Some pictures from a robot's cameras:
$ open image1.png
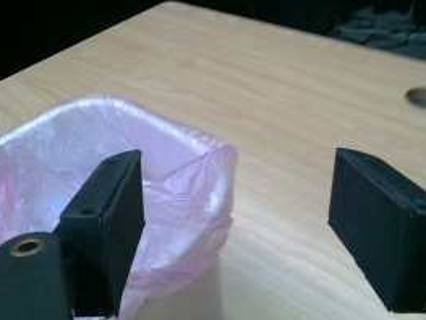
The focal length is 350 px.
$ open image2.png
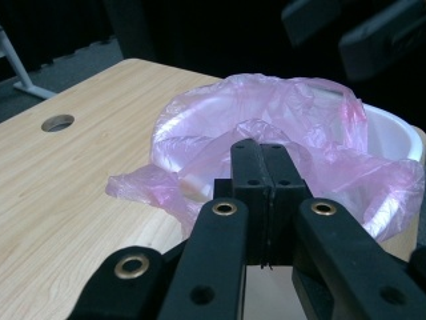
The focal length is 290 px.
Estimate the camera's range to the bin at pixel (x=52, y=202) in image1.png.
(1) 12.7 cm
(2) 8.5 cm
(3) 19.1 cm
(3)

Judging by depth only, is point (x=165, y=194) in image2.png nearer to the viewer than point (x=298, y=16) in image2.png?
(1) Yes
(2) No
(1)

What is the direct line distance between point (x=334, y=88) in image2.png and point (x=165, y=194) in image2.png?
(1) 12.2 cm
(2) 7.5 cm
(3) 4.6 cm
(1)

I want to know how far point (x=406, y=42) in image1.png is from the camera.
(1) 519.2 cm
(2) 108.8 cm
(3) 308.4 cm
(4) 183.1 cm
(4)

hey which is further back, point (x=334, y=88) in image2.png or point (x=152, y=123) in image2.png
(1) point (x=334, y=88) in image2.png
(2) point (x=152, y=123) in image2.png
(2)

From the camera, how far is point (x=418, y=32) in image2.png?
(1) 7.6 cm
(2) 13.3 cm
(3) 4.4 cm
(2)

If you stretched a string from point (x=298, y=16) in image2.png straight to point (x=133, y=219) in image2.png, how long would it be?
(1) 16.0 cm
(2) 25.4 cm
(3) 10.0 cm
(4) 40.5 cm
(2)

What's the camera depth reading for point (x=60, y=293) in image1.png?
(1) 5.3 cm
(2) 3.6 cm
(1)

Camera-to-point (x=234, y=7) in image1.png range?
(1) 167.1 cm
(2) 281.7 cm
(1)

